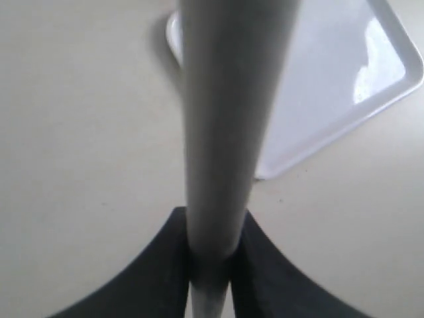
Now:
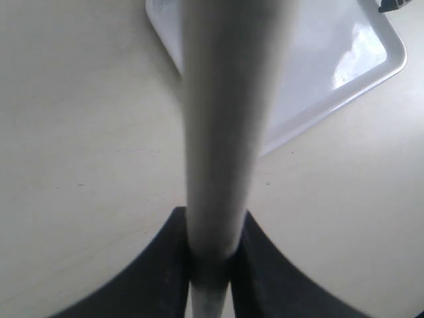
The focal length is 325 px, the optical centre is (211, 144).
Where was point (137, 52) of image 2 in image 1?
[157, 77]
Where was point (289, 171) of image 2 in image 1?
[302, 190]
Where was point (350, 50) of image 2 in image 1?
[366, 65]
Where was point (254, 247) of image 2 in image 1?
on the gripper
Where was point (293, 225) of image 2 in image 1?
[306, 243]
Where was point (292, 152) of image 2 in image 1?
[306, 172]
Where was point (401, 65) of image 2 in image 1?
[419, 81]
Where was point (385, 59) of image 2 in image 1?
[403, 76]
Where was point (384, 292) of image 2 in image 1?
[393, 307]
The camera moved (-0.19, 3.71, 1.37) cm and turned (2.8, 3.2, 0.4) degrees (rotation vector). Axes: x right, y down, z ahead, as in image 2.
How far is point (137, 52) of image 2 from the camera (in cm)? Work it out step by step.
Same point in image 1: (157, 77)
Lens distortion: small
Corrected for the turn = (157, 77) rotated by (-2.8, -3.2, -0.4) degrees = (138, 93)
Disparity in y = 93 - 52 = 41 px
Pixels from centre = 93 - 144 = -51 px
Depth = (focal length · move down - pixels from centre · move ahead) / disparity = (325 · 3.71 - (-51) · 1.37) / 41 = (1205.75 - (-69.87)) / 41 = 1275.62 / 41 = 31.1 cm
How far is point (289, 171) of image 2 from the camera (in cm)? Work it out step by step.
Same point in image 1: (302, 190)
Lens distortion: small
Corrected for the turn = (302, 190) rotated by (-2.8, -3.2, -0.4) degrees = (284, 205)
Disparity in y = 205 - 171 = 34 px
Pixels from centre = 205 - 144 = 61 px
Depth = (focal length · move down - pixels from centre · move ahead) / disparity = (325 · 3.71 - 61 · 1.37) / 34 = (1205.75 - 83.57) / 34 = 1122.18 / 34 = 33.0 cm
